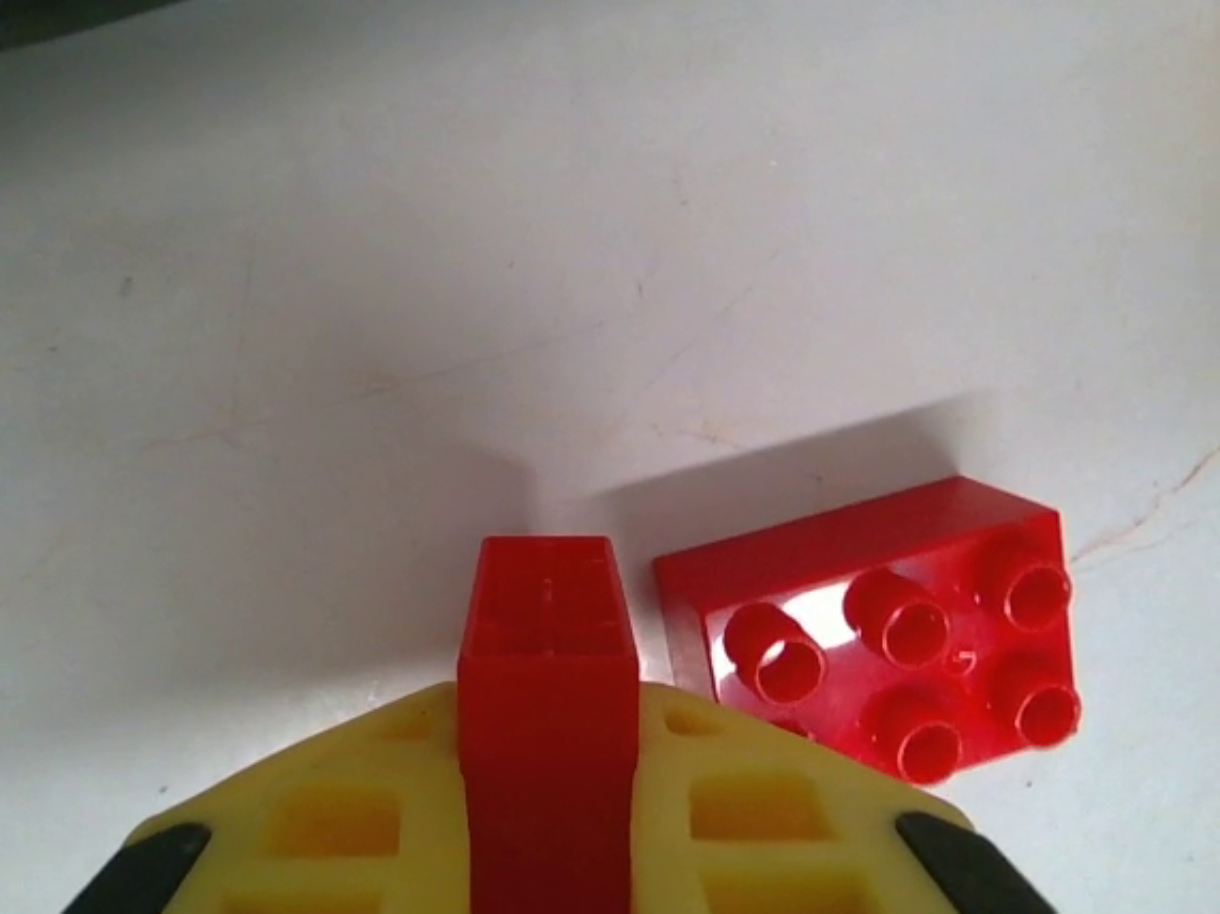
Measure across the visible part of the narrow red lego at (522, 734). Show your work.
Actual span ≈ 1.5 cm
Edge pixels: (458, 734), (637, 734)
Span in pixels = 637 - 458 = 179 px
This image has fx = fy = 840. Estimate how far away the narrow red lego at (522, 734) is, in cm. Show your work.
Depth = focal length * actual span / span in pixels = 840 * 1.5 / 179 = 7.0 cm
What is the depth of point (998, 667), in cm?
10.4
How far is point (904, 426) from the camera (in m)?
0.12
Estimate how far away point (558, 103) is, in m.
0.10
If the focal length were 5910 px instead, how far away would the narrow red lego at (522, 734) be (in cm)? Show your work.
Depth = focal length * actual span / span in pixels = 5910 * 1.5 / 179 = 49.5 cm
